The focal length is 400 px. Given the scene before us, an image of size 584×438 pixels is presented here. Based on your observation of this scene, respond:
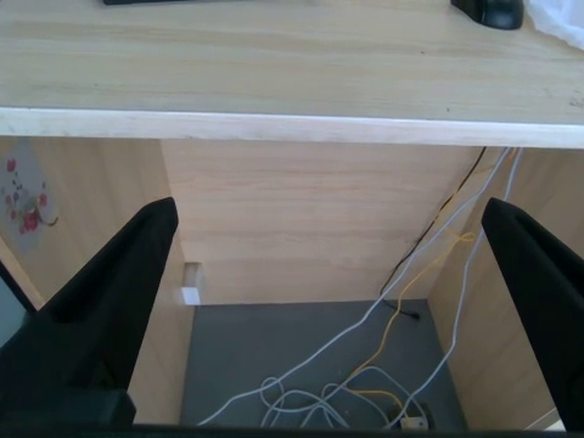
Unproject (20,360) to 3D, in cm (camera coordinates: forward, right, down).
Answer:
(7.1, -4.8, 2.5)

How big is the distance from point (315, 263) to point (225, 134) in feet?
2.859

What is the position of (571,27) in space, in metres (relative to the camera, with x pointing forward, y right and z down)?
(0.358, 0.254, -0.175)

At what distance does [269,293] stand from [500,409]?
25.88 inches

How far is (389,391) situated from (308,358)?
0.237 m

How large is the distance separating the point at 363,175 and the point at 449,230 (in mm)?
302

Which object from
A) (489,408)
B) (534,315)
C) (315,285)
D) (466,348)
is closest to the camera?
(534,315)

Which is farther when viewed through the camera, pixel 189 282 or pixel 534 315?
pixel 189 282

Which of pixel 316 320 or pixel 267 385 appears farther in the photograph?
pixel 316 320

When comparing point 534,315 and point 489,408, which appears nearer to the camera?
point 534,315

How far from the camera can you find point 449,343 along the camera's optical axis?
1.105 metres

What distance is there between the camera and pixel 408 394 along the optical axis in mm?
1059

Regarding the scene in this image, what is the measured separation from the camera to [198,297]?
1.034 m

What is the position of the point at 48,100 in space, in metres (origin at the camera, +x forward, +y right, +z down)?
(0.244, -0.148, -0.071)

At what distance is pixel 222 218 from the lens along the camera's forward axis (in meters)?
0.943

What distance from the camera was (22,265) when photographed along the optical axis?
34.9cm

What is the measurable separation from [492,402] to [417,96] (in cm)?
91.3

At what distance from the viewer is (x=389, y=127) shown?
0.821 feet

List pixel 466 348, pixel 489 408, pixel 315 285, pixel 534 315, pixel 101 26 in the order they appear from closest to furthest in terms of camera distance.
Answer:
pixel 534 315 < pixel 101 26 < pixel 489 408 < pixel 466 348 < pixel 315 285

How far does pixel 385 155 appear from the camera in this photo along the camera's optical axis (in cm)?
85.3

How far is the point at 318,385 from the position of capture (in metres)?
1.059

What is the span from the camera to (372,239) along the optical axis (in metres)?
1.036

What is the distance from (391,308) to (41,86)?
43.98 inches
